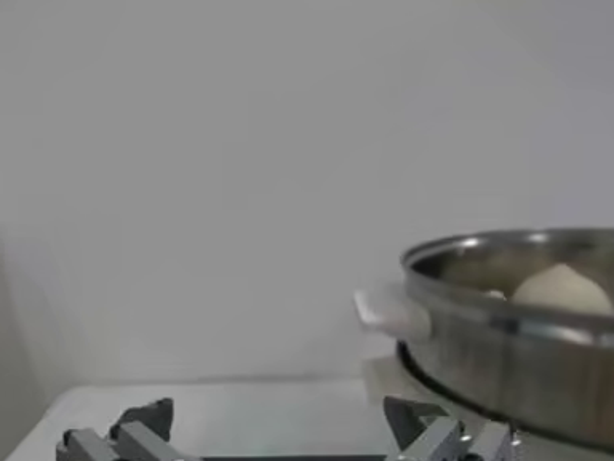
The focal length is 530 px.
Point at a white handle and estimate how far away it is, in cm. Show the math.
Location: (392, 316)
Endpoints: (357, 312), (426, 312)
Size in pixels = 426 − 357 = 69 px
Actual size ≈ 4.6 cm
Depth = focal length × actual size / size in pixels = 530 × 4.6 / 69 = 35.3 cm
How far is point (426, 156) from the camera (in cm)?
65.8
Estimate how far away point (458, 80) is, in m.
0.634
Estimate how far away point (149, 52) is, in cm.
64.6
